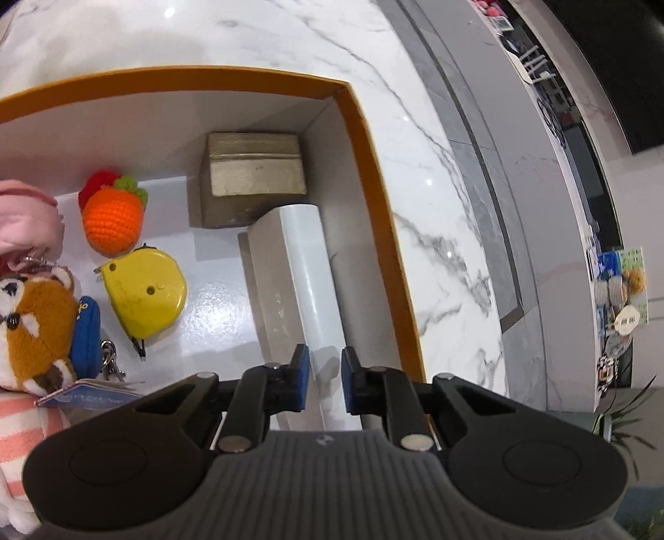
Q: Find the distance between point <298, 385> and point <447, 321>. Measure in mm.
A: ~255mm
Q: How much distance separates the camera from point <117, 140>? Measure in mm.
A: ~124mm
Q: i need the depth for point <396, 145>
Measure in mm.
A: ~314mm
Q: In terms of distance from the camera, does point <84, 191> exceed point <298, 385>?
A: yes
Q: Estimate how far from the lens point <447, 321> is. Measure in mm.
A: ~311mm
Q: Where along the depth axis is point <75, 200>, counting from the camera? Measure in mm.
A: ~154mm
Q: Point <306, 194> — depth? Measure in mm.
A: ~177mm
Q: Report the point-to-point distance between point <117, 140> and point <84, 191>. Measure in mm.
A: ~50mm
